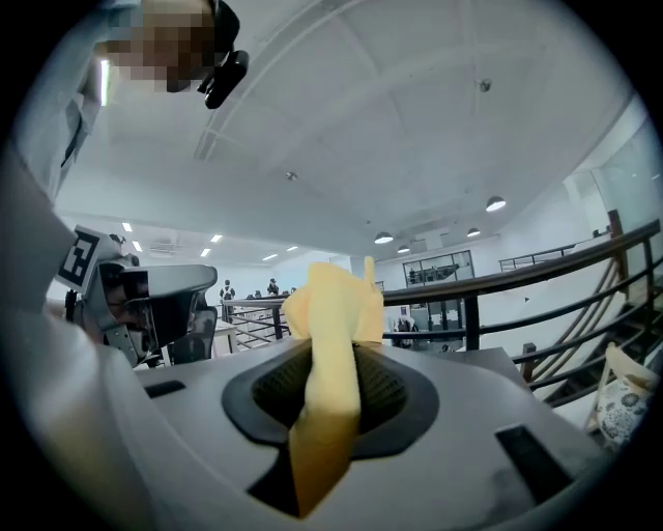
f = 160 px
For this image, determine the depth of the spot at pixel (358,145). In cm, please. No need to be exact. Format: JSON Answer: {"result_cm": 246}
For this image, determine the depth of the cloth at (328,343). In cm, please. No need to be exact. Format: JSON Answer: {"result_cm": 10}
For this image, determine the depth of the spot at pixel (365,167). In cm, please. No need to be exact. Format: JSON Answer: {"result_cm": 299}
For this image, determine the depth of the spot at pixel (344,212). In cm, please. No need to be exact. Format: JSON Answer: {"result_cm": 459}
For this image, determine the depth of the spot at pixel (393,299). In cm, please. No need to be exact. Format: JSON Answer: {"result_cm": 74}
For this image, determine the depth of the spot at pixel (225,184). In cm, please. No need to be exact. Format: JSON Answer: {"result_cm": 237}
